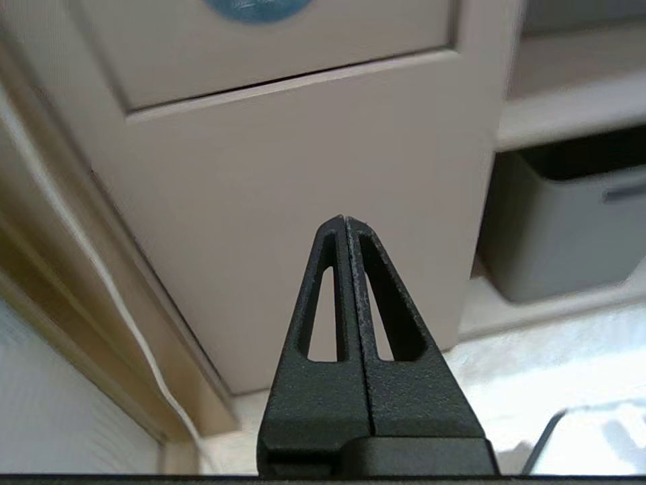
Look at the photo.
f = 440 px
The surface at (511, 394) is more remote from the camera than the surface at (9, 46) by 427 millimeters.
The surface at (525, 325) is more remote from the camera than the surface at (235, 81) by 420 millimeters.
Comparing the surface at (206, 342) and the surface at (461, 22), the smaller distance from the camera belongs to the surface at (461, 22).
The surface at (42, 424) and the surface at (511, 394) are 679 millimeters apart.
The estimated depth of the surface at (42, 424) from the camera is 402 millimeters.
